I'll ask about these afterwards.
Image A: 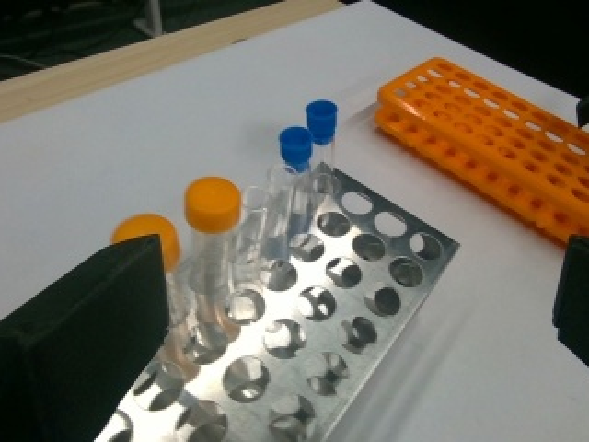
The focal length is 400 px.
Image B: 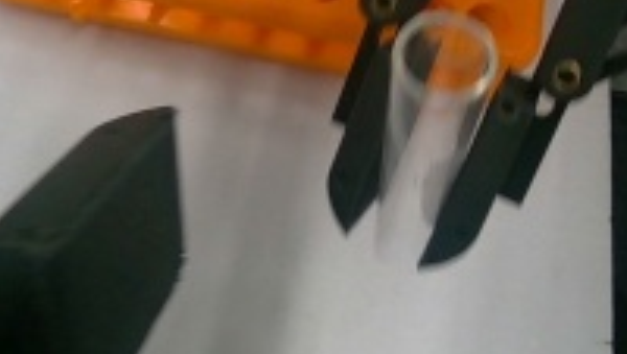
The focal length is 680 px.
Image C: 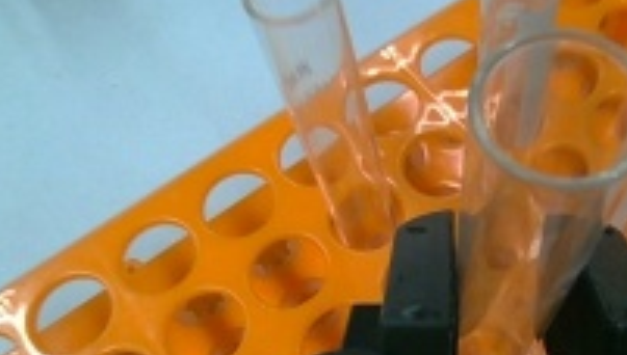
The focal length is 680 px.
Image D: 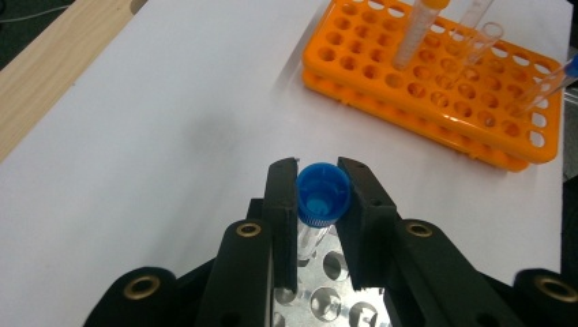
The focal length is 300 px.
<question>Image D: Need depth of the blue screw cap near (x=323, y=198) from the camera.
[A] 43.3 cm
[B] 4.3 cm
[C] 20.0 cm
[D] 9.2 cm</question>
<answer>D</answer>
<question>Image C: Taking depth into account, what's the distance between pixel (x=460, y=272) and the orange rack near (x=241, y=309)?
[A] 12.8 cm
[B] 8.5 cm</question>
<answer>B</answer>
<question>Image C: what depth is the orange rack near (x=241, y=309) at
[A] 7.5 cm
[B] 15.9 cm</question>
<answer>B</answer>
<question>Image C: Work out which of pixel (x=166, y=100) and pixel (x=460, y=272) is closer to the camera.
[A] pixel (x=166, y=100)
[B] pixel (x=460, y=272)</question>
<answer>B</answer>
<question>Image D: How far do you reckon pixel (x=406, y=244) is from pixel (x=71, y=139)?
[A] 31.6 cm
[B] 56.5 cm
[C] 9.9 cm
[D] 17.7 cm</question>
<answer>A</answer>
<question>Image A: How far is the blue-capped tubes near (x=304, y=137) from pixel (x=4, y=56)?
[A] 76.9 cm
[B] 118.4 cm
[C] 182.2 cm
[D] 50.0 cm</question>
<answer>C</answer>
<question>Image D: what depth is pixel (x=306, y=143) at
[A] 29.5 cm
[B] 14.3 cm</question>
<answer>A</answer>
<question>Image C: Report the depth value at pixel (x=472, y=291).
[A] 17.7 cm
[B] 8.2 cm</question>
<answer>B</answer>
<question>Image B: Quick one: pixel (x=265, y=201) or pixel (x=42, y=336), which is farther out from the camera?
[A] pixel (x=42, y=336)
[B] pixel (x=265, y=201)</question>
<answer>B</answer>
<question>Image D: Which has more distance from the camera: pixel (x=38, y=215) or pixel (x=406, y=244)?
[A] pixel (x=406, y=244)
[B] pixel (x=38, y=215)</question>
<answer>B</answer>
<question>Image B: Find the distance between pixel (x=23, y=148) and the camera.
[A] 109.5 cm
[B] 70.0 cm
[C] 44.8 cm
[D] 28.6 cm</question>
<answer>D</answer>
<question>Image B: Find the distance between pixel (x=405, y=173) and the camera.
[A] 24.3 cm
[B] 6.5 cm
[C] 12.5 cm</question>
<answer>C</answer>
